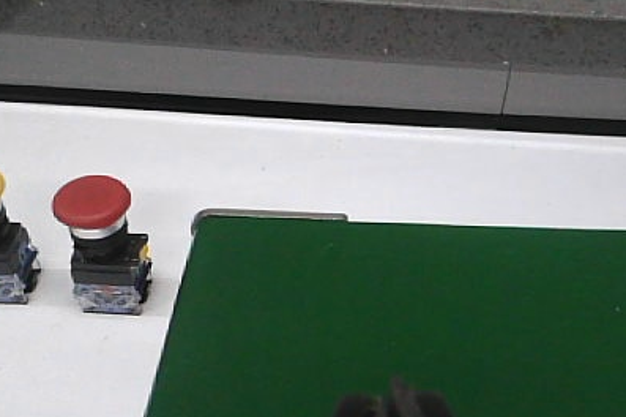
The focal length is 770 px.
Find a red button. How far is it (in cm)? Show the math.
Location: (90, 199)
Edge pixels: (52, 202), (130, 202)
Apparent span = 130 - 52 = 78 px
Physical span: about 3.8 cm
Distance = focal length * physical span / apparent span = 770 * 3.8 / 78 = 37.5 cm
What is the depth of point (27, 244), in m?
0.443
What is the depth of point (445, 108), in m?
0.578
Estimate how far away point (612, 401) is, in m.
0.331
